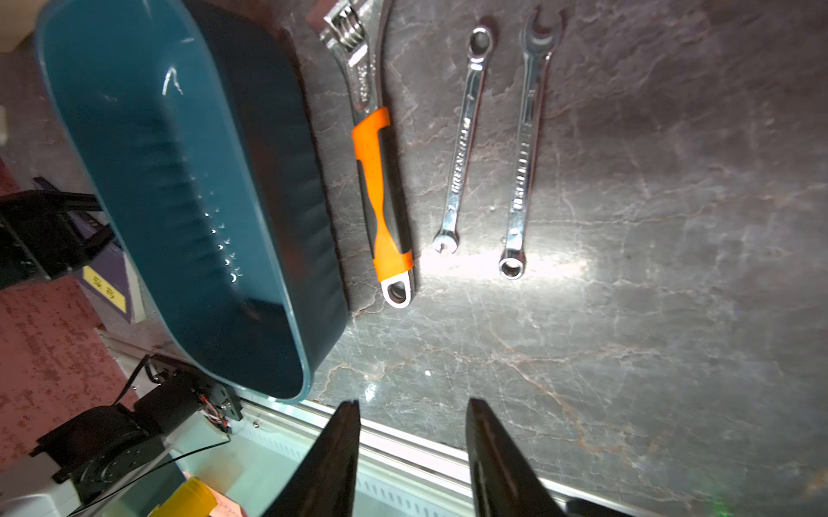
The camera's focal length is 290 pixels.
Question: Tell me the sideways distance I'd have to cover to line up with the broad open-end wrench at x=539, y=44. Give it in m.
Answer: Right by 0.056 m.

Question: Give the depth of the broad open-end wrench at x=539, y=44 relative to the camera. Give it in m.
Answer: 0.127 m.

